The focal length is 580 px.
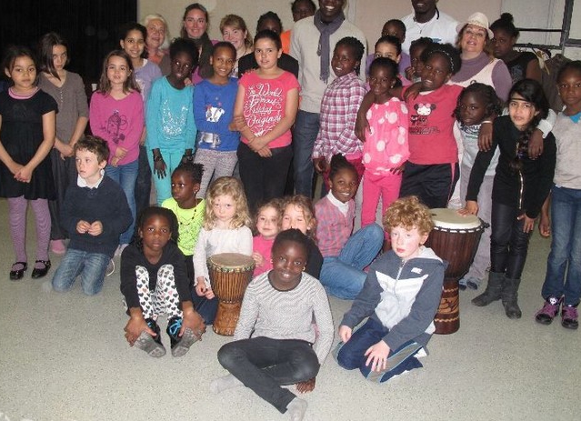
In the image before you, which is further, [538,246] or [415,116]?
[538,246]

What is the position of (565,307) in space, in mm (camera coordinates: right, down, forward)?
(1496, 528, 3113)

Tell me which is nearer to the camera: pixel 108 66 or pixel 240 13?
pixel 108 66

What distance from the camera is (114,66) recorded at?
3.53 meters

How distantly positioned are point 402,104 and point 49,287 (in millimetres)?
2236

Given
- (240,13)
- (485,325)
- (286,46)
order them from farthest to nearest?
(240,13), (286,46), (485,325)

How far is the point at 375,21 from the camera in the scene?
8026mm

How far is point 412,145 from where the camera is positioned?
324cm

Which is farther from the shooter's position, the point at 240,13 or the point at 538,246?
the point at 240,13

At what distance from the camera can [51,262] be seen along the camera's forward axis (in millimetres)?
3693

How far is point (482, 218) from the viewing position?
3.37m

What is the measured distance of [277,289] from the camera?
2.40 meters

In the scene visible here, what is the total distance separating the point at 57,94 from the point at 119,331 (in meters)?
1.59

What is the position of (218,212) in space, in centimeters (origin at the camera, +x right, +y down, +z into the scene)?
(-37, 1, 298)

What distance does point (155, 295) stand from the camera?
2.85 metres

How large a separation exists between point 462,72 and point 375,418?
2.05 meters

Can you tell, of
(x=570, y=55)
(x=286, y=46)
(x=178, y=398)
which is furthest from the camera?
(x=570, y=55)

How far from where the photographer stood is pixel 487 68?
10.9 ft

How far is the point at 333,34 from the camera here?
3761 millimetres

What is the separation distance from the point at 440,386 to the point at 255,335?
2.74 ft

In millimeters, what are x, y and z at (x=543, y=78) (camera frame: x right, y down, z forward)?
(1937, -1010, 4394)

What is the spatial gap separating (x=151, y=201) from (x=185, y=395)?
3138mm

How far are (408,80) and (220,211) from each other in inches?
64.5
